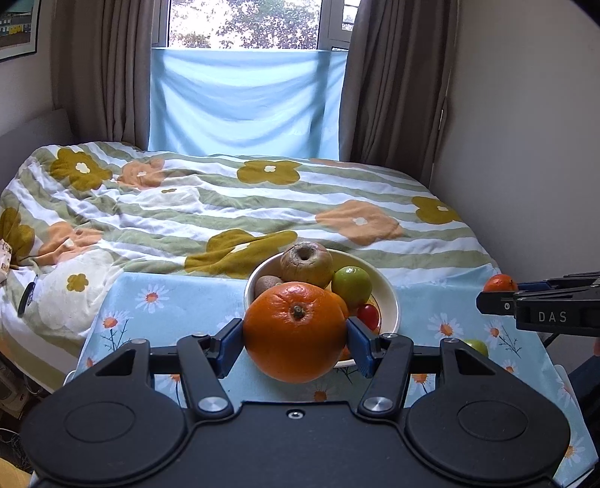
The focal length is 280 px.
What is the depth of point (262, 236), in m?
0.789
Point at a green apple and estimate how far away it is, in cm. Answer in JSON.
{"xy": [351, 282], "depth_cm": 34.5}
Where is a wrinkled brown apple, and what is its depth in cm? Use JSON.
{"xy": [307, 261], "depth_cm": 34.9}
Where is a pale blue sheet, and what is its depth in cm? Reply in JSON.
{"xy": [248, 102], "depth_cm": 135.0}
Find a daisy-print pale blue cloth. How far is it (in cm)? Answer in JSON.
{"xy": [161, 309], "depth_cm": 34.4}
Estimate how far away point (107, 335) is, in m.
0.297
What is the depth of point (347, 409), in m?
0.061
